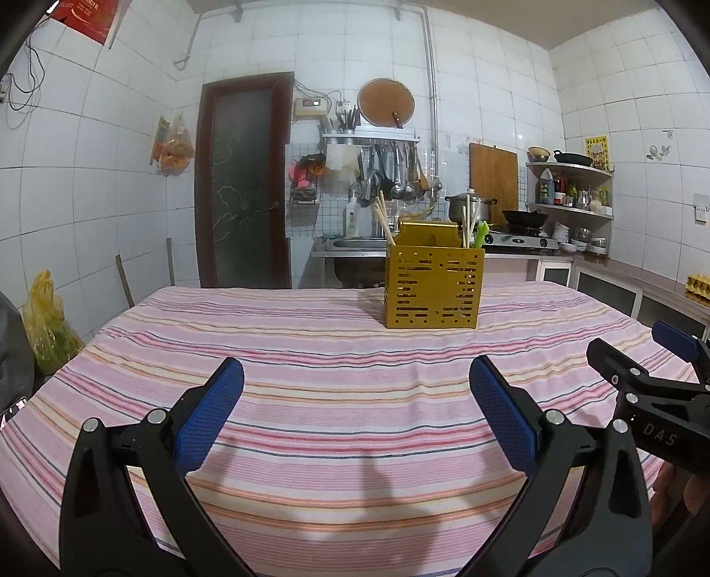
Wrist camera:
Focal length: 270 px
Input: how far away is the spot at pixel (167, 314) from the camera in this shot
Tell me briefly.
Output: Measured from the camera, the spot at pixel (167, 314) is 41.0 cm away.
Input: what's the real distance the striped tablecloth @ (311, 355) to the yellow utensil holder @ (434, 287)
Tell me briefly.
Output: The distance of the striped tablecloth @ (311, 355) from the yellow utensil holder @ (434, 287) is about 20.6 cm.
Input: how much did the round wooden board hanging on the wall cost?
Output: i can't tell its price from a photo.
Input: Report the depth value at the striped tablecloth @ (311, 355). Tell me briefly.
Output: The striped tablecloth @ (311, 355) is at a depth of 33.2 cm.
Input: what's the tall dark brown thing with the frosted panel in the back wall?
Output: it's a door with a glass panel.
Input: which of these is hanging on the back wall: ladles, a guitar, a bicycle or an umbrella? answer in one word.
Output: ladles
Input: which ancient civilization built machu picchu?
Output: the inca built machu picchu in the 15th century.
